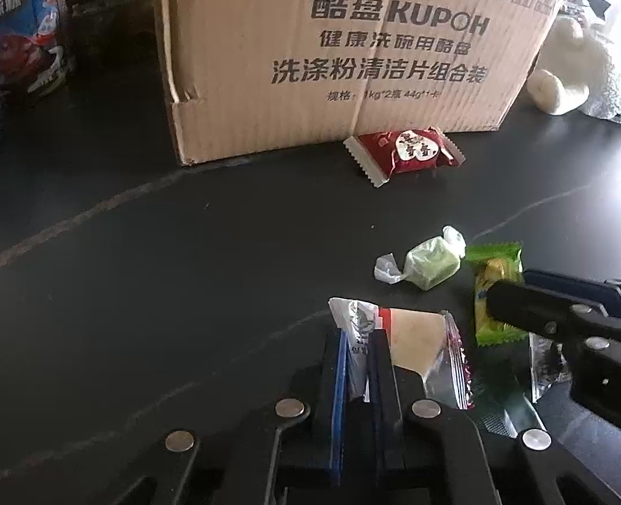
Operator: Please verify whether the lens is less than 180 millimeters from point (x=92, y=302). True or false?
Robot: True
Operator: What's the depth to point (x=600, y=121)? Use mm.
Robot: 313
Operator: Measure the straight-line distance from point (x=116, y=102) to point (x=238, y=187). Use mm.
Robot: 147
Operator: Checking: how far is point (x=600, y=121) from point (x=417, y=142)? Use mm.
Robot: 335
